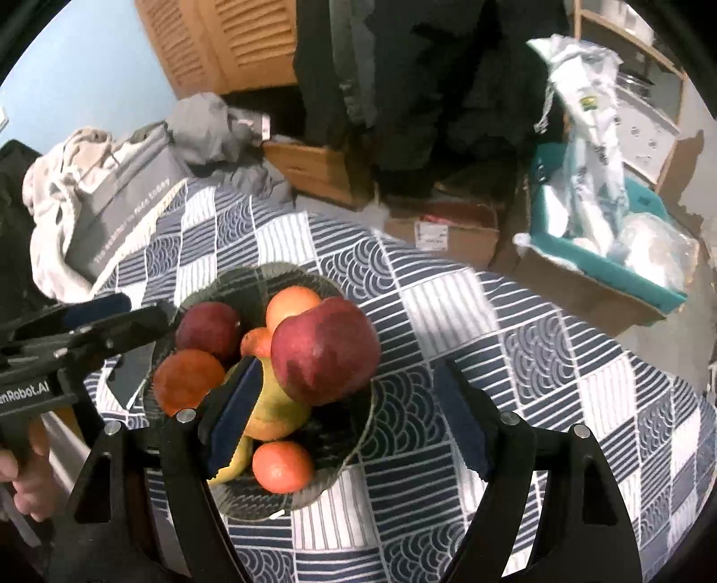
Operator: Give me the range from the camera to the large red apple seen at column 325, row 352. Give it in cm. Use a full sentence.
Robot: The large red apple seen at column 325, row 352 appears at a camera distance of 15.1 cm.
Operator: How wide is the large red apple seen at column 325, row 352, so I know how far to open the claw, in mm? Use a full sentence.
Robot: From the image, the width of the large red apple seen at column 325, row 352 is estimated at 71 mm.
